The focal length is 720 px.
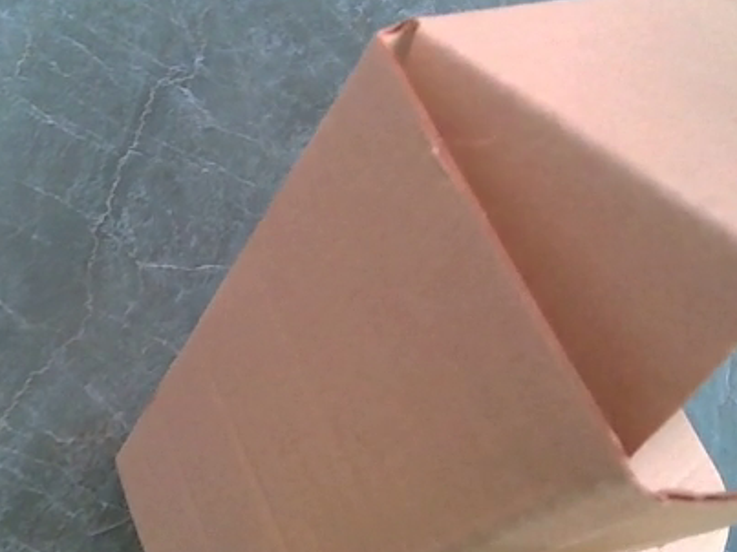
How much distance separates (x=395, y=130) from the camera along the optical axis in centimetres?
6.3

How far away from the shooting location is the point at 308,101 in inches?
8.63

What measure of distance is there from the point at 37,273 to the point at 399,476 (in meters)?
0.106

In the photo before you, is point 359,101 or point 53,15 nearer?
point 359,101

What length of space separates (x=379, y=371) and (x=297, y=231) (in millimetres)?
18

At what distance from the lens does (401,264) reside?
0.065 metres

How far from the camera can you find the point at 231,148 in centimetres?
19.2

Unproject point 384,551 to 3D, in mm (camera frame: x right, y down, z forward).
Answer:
(2, 28, 72)

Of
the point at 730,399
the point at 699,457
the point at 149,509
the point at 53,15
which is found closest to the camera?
the point at 149,509

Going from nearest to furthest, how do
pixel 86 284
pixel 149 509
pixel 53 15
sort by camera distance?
pixel 149 509, pixel 86 284, pixel 53 15

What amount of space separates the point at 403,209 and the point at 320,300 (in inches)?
0.61

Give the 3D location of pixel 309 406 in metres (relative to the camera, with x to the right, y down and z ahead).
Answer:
(-0.007, 0.014, 0.079)

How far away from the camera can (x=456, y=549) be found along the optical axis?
0.066m

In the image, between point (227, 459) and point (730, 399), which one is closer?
point (227, 459)

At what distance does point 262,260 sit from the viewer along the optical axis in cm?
8.1

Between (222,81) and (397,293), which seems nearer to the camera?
(397,293)

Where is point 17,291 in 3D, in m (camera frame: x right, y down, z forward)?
(-0.071, 0.003, 0.140)

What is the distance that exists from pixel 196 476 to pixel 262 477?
20 mm

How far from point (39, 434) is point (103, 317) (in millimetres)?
29

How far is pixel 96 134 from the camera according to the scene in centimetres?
16.8

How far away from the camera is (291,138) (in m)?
0.208

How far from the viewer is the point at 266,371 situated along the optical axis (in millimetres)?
85

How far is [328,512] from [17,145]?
0.386 feet
